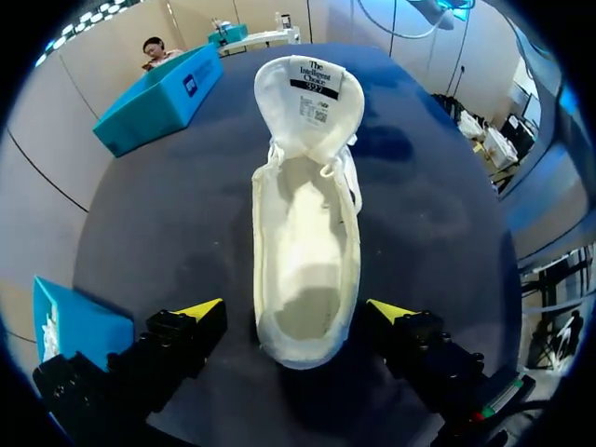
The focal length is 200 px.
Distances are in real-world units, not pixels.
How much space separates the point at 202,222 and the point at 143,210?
0.148m

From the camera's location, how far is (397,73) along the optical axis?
424 millimetres

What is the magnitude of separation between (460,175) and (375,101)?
0.238m

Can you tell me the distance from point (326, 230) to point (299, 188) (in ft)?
0.199

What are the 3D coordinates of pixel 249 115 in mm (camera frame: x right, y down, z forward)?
(-95, -228, 345)

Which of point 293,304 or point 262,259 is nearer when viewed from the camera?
point 262,259

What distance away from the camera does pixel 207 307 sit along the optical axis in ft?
0.273

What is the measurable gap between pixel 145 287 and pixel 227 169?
0.736 ft

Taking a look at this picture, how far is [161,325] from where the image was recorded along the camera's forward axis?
0.188 ft

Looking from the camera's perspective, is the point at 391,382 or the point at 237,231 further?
the point at 237,231

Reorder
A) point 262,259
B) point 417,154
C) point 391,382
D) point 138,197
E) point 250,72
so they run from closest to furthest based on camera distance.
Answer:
1. point 262,259
2. point 391,382
3. point 417,154
4. point 138,197
5. point 250,72

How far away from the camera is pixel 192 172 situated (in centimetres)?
29.5

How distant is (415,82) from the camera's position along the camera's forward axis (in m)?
0.397

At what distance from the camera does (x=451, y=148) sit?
275 mm

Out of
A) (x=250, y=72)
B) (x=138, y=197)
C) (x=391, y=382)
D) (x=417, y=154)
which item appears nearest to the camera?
(x=391, y=382)

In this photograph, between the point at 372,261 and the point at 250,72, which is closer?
the point at 372,261

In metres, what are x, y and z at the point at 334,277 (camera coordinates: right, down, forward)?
(0.041, 0.053, 0.201)

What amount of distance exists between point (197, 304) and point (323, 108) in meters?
0.242

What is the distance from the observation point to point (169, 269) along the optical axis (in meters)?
0.228

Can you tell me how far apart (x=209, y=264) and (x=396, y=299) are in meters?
0.226

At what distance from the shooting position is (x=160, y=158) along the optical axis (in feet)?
1.081

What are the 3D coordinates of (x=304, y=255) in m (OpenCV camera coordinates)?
(0.009, 0.030, 0.214)

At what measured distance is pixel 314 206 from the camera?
0.228 m
